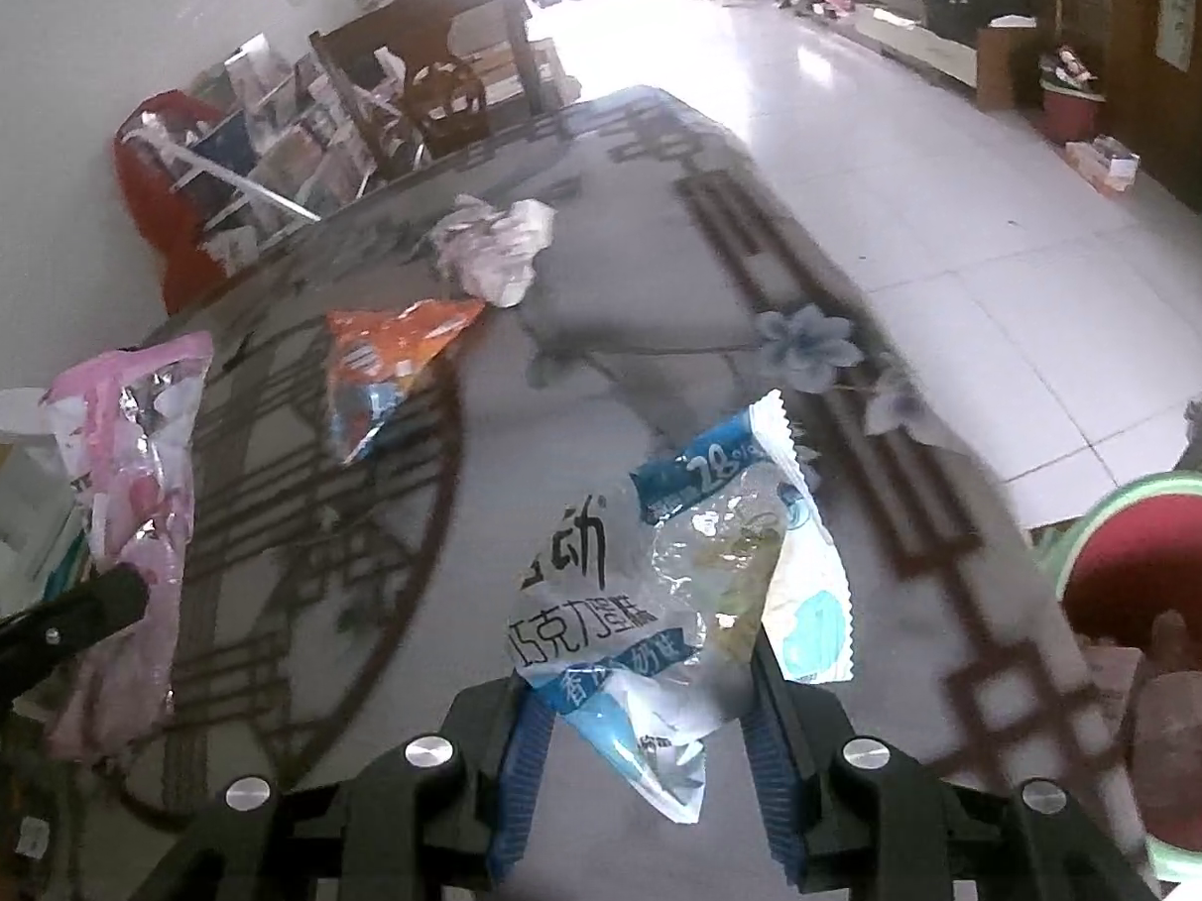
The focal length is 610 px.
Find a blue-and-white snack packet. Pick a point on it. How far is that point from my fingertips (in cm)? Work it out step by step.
Where the fingertips would meet: at (648, 657), depth ≈ 12.9 cm
Blue-and-white snack packet: at (657, 580), depth ≈ 9.9 cm
Ahead = object depth - fingertip depth = 9.9 - 12.9 = -3.0 cm
Right of the fingertips ≈ 0.1 cm
Down from the fingertips ≈ -2.2 cm
Total distance = √(ahead² + right² + down²) = √((-3.0)² + 0.1² + (-2.2)²) = 3.7 cm
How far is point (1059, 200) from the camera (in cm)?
140.2
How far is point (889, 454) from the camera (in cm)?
26.3
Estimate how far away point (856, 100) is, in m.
1.975
